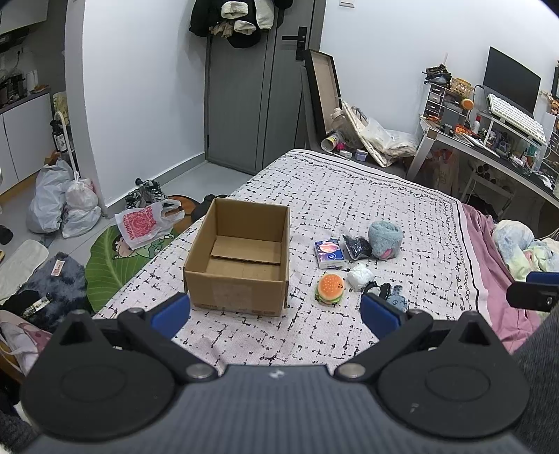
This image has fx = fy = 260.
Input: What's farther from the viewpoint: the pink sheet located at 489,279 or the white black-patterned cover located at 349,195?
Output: I think the white black-patterned cover.
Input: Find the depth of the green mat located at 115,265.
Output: 40.1 inches, roughly.
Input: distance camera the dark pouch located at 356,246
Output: Depth: 21.1 inches.
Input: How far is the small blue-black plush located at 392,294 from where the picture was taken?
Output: Roughly 17.6 inches from the viewpoint.
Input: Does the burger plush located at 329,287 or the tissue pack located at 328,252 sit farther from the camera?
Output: I think the tissue pack.
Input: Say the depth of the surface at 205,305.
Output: Approximately 16.1 inches.
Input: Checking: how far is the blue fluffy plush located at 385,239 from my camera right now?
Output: That's 19.9 inches.
